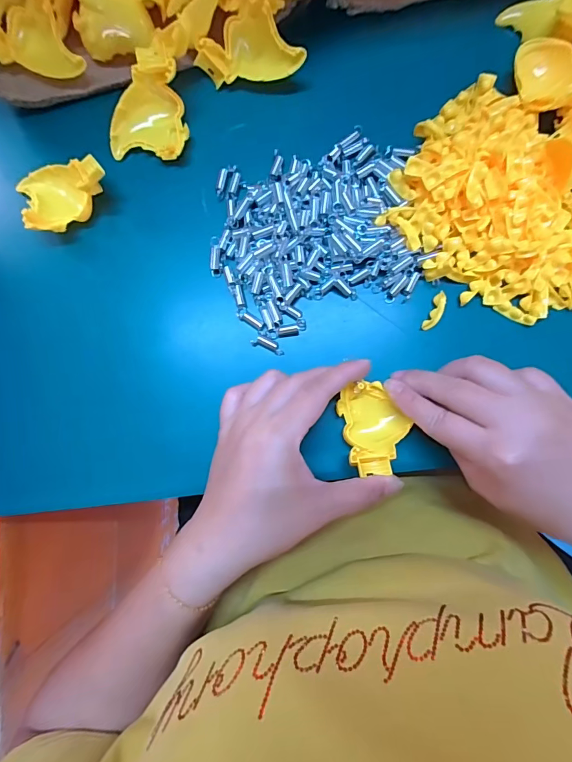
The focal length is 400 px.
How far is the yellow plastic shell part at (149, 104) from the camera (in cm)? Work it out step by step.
Opposite edges: (163, 49), (163, 160)
Actual size ≈ 8.2 cm
Size in pixels = 160 - 49 = 111 px
Distance = focal length * actual size / size in pixels = 400 * 8.2 / 111 = 29.5 cm
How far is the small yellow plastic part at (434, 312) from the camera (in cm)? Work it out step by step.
Opposite edges: (443, 291), (426, 331)
Actual size ≈ 3.2 cm
Size in pixels = sqrt((443 - 426)^2 + (331 - 291)^2) = 43 px
Distance = focal length * actual size / size in pixels = 400 * 3.2 / 43 = 29.8 cm
